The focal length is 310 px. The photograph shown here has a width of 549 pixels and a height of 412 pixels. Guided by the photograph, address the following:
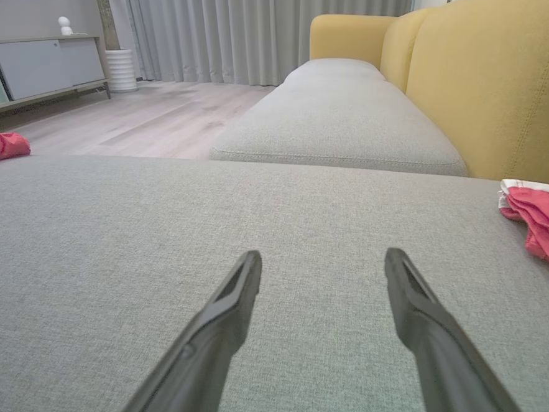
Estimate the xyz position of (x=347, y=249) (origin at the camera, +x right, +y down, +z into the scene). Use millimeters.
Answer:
(62, 37, 253)

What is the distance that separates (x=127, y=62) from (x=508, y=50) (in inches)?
133.55

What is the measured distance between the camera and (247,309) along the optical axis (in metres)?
0.091

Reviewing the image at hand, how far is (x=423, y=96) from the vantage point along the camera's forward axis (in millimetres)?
1099

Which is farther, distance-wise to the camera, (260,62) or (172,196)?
(260,62)

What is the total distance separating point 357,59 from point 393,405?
2.857m

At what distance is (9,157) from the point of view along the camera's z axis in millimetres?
542

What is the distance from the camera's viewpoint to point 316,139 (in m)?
0.646

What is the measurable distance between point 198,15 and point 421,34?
301.4 centimetres

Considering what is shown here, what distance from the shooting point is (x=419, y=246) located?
0.830 ft

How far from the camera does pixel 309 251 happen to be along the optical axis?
0.827 feet

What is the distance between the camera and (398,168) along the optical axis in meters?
0.588

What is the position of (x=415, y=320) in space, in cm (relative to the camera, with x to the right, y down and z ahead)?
(3.6, 2.9, 7.2)

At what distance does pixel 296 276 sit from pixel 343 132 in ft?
1.656

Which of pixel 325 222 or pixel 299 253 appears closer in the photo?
pixel 299 253

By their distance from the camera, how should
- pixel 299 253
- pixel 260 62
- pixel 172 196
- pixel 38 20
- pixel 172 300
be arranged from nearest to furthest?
pixel 172 300, pixel 299 253, pixel 172 196, pixel 38 20, pixel 260 62

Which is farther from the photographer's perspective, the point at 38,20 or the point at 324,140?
the point at 38,20

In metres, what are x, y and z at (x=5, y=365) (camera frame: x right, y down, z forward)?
(-0.158, 0.094, 0.188)

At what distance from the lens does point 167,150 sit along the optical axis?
5.629ft

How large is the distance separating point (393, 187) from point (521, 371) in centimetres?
25.3

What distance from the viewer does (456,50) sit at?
31.67 inches

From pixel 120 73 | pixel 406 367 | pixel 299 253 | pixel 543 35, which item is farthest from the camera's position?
pixel 120 73

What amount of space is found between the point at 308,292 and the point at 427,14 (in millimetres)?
1621
